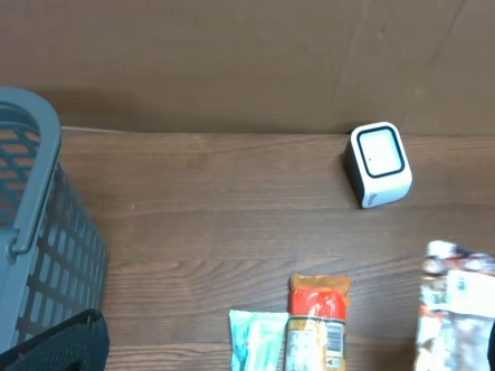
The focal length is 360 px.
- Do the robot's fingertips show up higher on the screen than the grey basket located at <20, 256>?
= no
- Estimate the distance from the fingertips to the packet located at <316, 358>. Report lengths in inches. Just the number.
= 17.5
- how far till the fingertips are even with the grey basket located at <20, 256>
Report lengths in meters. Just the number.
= 0.177
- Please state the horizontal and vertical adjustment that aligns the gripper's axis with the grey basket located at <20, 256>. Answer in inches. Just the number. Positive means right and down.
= [-9.0, 3.9]
